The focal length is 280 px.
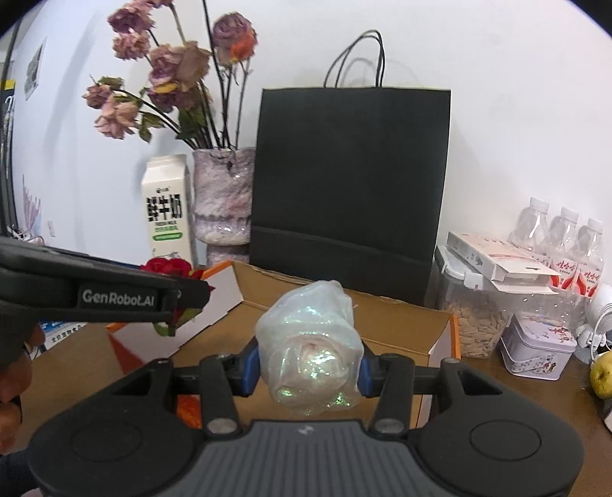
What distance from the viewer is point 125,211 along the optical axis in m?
0.670

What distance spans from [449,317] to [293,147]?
0.284 meters

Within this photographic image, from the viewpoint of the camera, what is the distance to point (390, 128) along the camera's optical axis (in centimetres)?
27.6

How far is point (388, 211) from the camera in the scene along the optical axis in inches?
12.26

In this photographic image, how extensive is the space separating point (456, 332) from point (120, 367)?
1.282 feet

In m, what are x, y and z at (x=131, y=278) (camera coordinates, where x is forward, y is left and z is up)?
(0.082, 0.058, -0.001)

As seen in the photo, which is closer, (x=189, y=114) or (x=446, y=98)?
(x=446, y=98)

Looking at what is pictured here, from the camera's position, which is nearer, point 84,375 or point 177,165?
point 84,375

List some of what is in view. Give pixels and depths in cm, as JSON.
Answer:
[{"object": "small tin", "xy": [536, 348], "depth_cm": 26.8}, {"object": "seed jar", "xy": [478, 321], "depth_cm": 30.9}, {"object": "glittery translucent wrapper", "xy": [310, 344], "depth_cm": 10.9}]

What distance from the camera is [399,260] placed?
1.058ft

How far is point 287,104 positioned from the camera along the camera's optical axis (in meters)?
0.319

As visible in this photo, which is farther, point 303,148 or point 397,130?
point 303,148

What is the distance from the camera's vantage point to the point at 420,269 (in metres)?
0.312

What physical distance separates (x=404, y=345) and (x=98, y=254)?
3.316ft

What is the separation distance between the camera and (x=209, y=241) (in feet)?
1.342

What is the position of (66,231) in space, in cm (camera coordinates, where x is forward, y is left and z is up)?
(89.9, 105.5, 19.3)

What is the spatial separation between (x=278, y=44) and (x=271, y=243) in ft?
1.173

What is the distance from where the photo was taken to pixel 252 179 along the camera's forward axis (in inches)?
14.79
